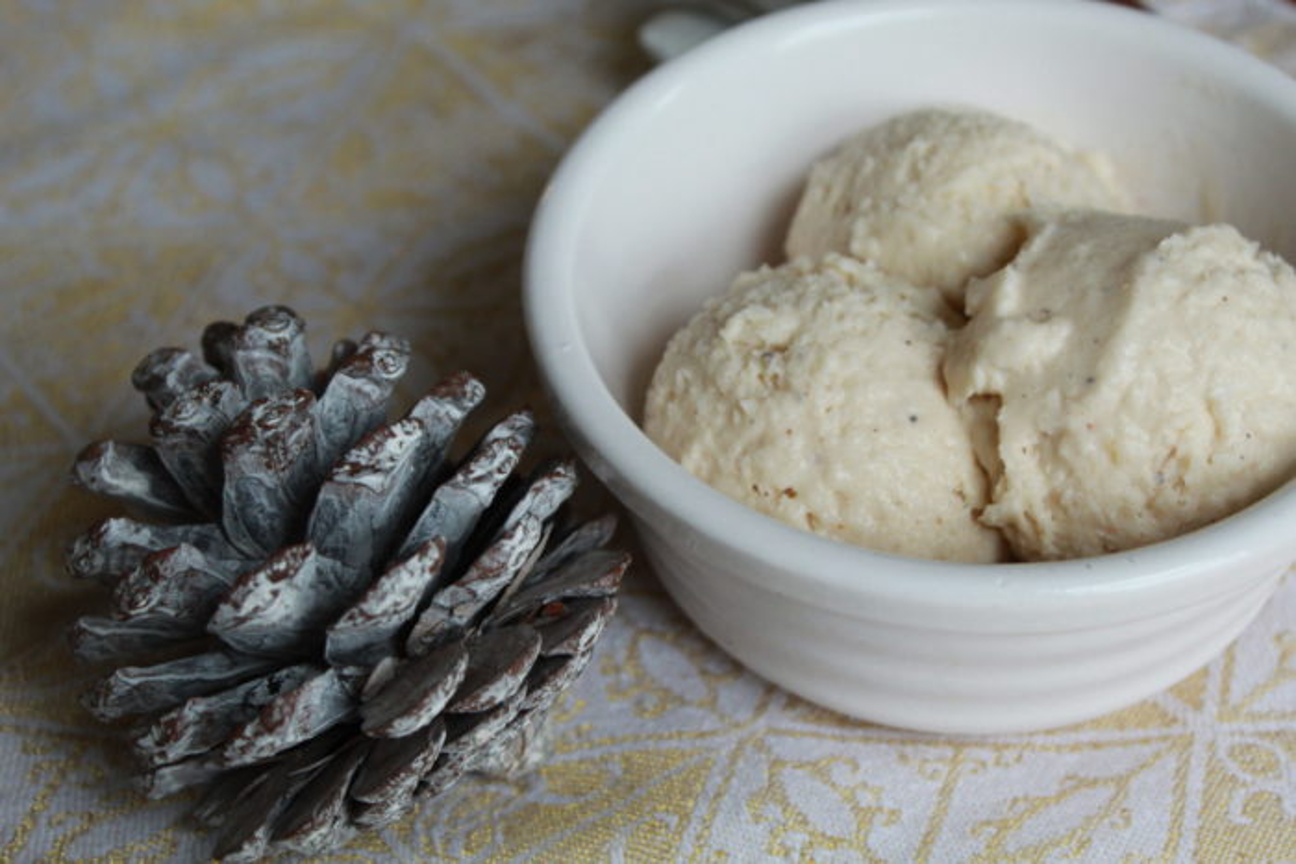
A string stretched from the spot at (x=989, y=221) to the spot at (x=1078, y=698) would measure 7 cm.
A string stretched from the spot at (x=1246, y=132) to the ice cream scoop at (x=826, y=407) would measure 9 cm.
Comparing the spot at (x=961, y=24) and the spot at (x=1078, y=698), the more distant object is the spot at (x=961, y=24).
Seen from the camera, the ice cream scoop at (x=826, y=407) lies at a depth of 27 cm.
